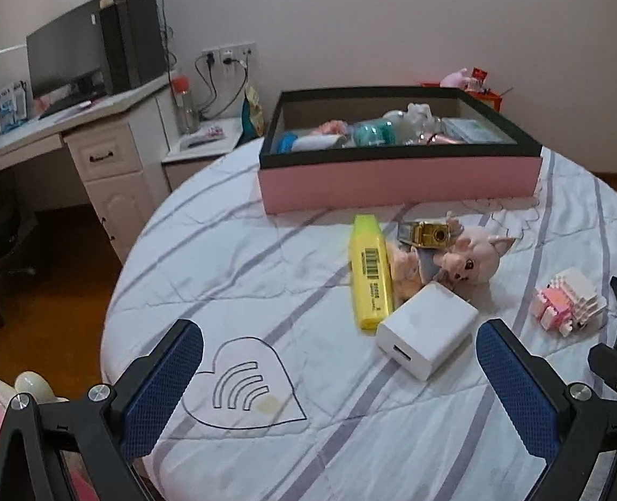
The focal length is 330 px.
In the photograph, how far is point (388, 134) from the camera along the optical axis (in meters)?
0.308

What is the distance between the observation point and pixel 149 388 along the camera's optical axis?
0.076m

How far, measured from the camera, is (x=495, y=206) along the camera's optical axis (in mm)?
274

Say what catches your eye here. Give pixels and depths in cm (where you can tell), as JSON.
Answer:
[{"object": "yellow highlighter", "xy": [372, 278], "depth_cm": 20.8}, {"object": "pink doll", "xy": [474, 257], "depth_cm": 18.5}, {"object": "white charger block", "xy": [425, 333], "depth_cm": 16.2}, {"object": "pink box", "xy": [399, 182], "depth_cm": 28.0}, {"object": "pink-and-white brick model", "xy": [567, 305], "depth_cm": 15.8}, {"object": "white desk", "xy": [50, 136]}]

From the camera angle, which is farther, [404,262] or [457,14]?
[457,14]

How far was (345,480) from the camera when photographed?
0.124 metres

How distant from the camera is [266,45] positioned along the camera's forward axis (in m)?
1.194

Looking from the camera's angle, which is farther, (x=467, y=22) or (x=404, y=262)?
(x=467, y=22)

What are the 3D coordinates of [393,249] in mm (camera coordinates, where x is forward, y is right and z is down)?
(216, 56, 0)

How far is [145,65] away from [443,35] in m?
1.254

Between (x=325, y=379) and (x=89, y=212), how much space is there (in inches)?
84.86

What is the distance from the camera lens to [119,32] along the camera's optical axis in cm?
84.4

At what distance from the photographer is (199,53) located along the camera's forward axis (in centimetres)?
120.2

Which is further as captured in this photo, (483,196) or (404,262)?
(483,196)

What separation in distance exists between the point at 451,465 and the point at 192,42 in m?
1.557

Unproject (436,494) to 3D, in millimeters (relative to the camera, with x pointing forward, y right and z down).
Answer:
(110, 54, 112)

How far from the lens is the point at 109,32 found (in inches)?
32.68

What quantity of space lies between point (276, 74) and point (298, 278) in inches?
51.65
